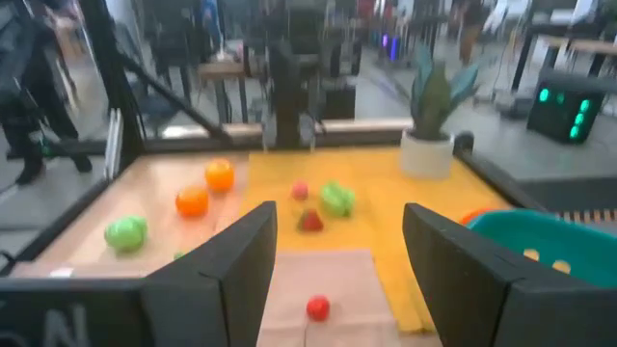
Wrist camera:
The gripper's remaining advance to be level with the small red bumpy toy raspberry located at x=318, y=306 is 16 centimeters.
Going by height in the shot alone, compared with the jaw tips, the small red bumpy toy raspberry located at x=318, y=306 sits lower.
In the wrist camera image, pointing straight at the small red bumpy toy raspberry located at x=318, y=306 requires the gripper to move down.
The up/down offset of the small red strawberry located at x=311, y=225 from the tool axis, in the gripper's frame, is 17 centimeters down.
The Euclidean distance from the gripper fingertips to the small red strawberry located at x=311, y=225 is 35 centimeters.
